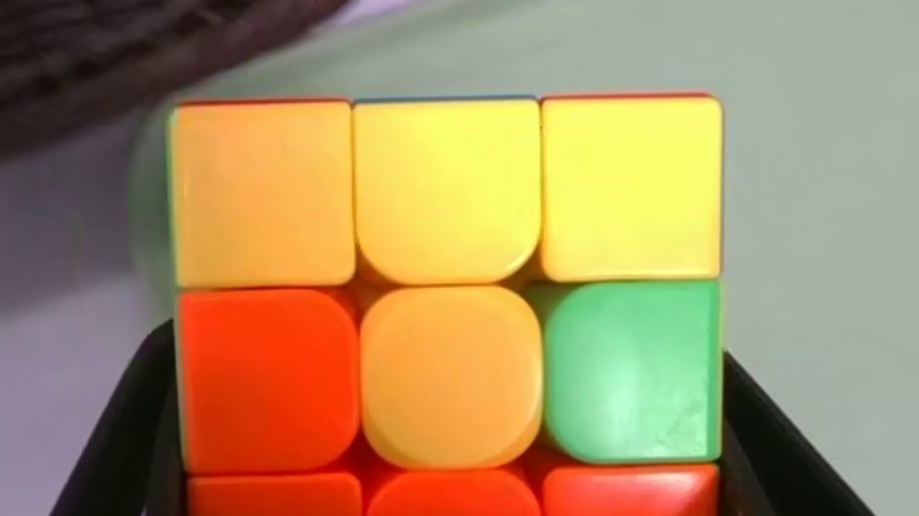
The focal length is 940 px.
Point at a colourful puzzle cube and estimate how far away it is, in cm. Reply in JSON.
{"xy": [447, 364], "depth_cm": 10.7}
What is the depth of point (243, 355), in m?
0.11
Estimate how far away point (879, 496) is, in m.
0.25
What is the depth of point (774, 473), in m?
0.11
